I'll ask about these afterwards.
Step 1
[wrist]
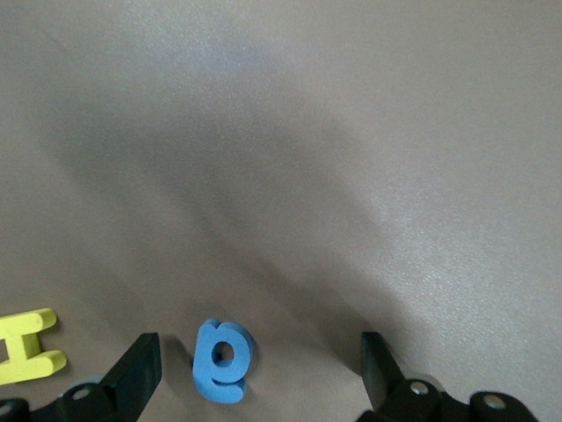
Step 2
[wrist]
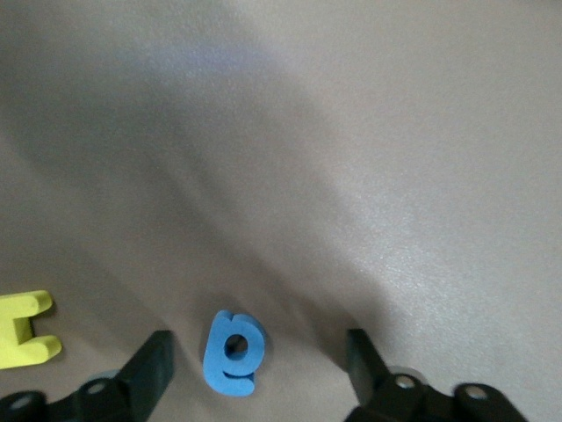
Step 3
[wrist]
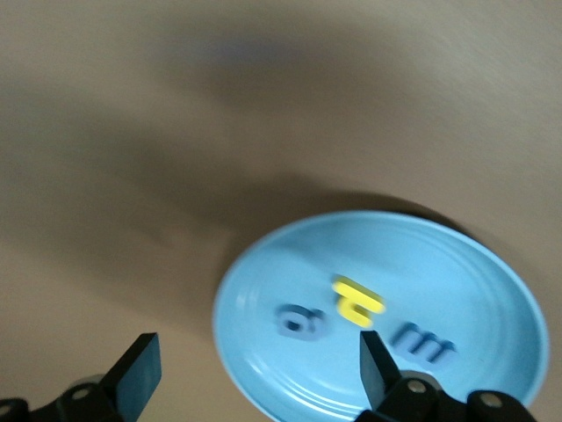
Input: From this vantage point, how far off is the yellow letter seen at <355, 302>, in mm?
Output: About 211mm.
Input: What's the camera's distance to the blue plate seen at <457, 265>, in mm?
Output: About 194mm.
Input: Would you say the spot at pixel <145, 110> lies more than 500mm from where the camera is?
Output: No.
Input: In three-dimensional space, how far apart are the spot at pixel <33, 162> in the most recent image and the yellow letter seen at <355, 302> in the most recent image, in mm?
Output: About 238mm.
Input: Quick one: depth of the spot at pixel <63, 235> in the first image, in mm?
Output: About 156mm.
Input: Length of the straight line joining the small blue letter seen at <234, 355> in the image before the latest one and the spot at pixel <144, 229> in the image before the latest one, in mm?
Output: About 65mm.
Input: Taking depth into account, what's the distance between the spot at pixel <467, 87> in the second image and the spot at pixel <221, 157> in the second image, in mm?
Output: About 104mm.
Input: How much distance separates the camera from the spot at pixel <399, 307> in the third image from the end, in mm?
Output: About 142mm.
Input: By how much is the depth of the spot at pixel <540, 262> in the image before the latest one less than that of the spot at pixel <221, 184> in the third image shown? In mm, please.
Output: 69mm.
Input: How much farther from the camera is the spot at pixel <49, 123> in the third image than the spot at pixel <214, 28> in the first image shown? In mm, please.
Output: 74mm.
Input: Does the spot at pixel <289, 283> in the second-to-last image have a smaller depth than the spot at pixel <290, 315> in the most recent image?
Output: Yes.
